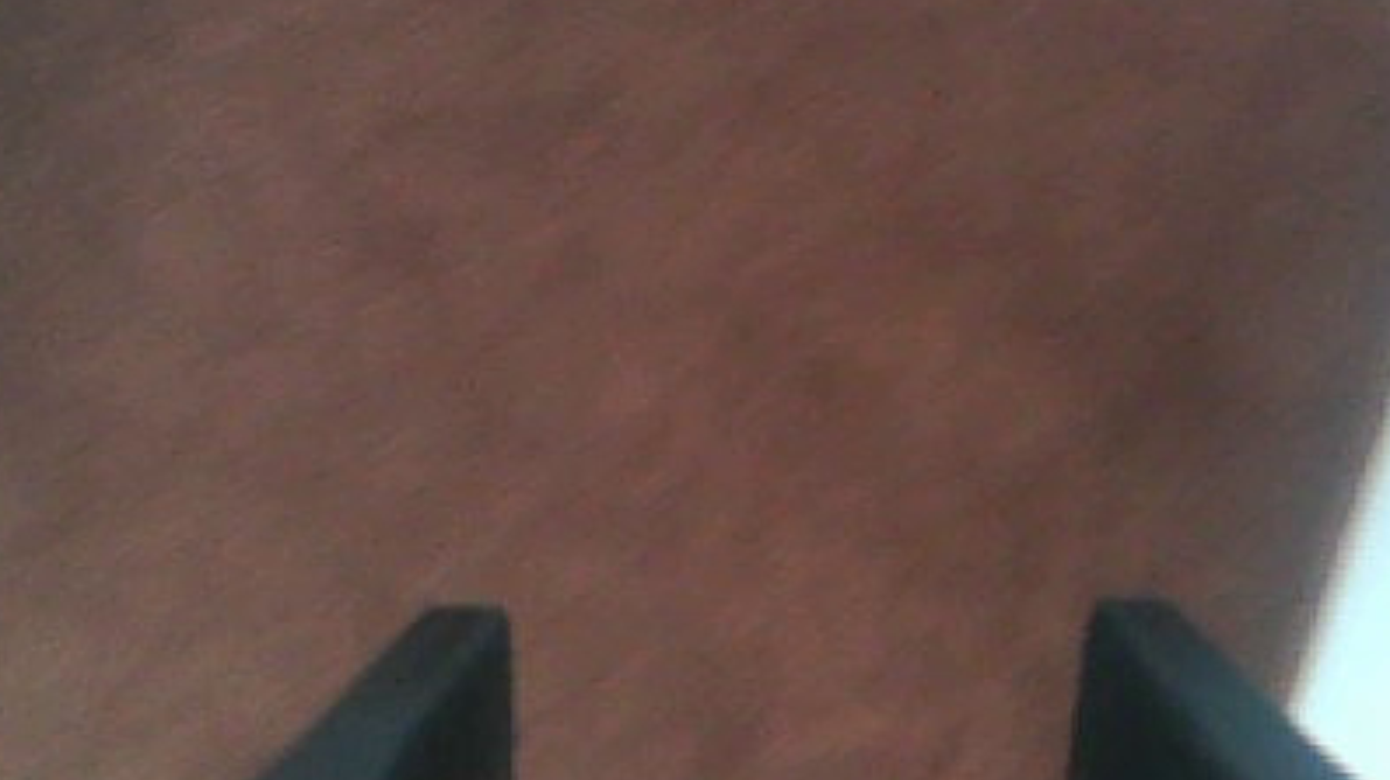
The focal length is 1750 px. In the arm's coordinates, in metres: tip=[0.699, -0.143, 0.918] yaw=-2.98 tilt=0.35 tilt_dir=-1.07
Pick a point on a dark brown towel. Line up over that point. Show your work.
Dark brown towel: pixel (712, 89)
Spot straight below the gripper: (886, 442)
Offset right in the picture ≈ -0.029 m
Offset up in the picture ≈ 0.056 m
Picture right, in the arm's axes = (cos(yaw), sin(yaw)) = (cos(-2.98), sin(-2.98)) = (-0.987, -0.161)
Picture up, in the arm's axes = (-sin(yaw), cos(yaw)) = (0.161, -0.987)
Move = offset right · picture right + offset up · picture up = -0.029 · (-0.987, -0.161) + 0.056 · (0.161, -0.987) = (0.038, -0.051) m
Target = tip + move = (0.699, -0.143) + (0.038, -0.051) = (0.737, -0.194) m
Distance to move = √(0.038² + (-0.051)²) = 0.064 m
Lined up before moving (within 0.02 m)? 0.064 ≥ 0.02, so no
